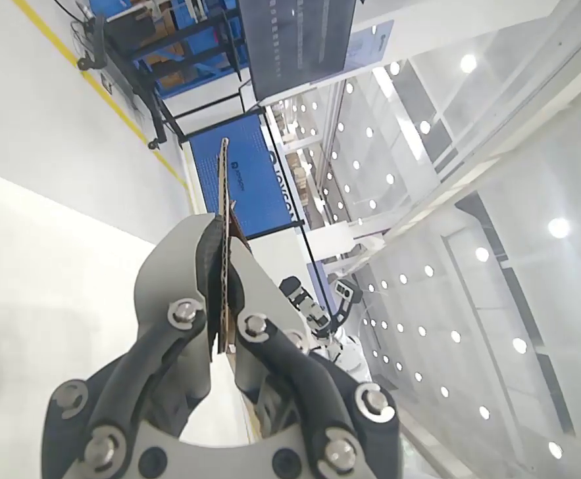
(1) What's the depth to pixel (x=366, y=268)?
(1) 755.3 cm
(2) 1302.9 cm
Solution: 1
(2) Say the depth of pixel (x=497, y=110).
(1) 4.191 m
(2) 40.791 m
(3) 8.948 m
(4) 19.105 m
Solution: 1
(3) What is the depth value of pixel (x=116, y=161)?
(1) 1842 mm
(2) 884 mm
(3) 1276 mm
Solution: 1
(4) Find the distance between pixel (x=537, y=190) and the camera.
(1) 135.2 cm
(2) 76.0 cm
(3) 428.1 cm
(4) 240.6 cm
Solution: 3
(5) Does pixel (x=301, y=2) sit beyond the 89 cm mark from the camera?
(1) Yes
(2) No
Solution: 1
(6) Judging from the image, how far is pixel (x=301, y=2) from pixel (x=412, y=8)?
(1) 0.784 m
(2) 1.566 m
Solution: 2
